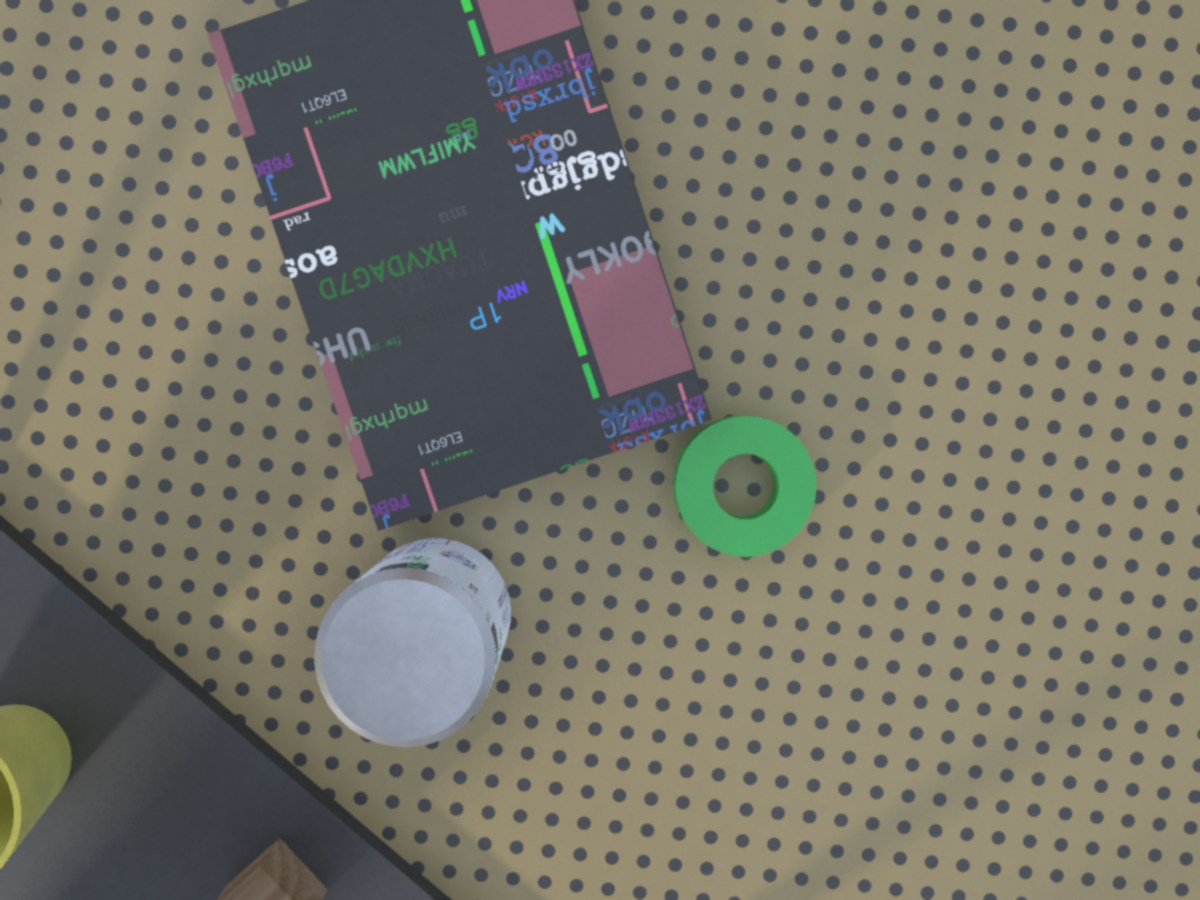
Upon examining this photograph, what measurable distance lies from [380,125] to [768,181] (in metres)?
0.189

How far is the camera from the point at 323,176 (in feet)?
1.790

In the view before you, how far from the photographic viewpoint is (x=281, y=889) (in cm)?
54.4

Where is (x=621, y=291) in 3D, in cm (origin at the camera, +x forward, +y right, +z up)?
(55.0, 1.0, 7.4)

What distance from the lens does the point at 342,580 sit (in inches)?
23.13

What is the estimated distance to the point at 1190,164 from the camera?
22.99 inches

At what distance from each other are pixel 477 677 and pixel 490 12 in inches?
11.84

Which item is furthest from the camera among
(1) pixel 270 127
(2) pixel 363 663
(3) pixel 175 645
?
(3) pixel 175 645

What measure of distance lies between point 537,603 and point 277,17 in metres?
0.303

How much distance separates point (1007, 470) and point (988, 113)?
0.580ft

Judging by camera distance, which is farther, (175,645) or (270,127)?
(175,645)

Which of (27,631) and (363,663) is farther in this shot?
(27,631)

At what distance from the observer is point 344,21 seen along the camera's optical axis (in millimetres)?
542

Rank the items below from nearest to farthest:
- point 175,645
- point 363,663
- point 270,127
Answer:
point 363,663, point 270,127, point 175,645

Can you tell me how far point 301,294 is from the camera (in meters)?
0.548

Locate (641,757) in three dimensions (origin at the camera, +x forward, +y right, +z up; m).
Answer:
(0.594, 0.021, -0.155)

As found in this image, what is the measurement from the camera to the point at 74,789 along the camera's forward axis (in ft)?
1.890

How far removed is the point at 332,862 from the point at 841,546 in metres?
0.296

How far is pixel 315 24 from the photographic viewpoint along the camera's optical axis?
542 millimetres

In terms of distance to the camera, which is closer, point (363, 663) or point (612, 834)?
point (363, 663)

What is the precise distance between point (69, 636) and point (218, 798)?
10.7cm

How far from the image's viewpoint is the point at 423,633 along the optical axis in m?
0.478

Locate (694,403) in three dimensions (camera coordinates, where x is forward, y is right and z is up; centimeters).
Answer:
(55.3, 4.4, 2.2)
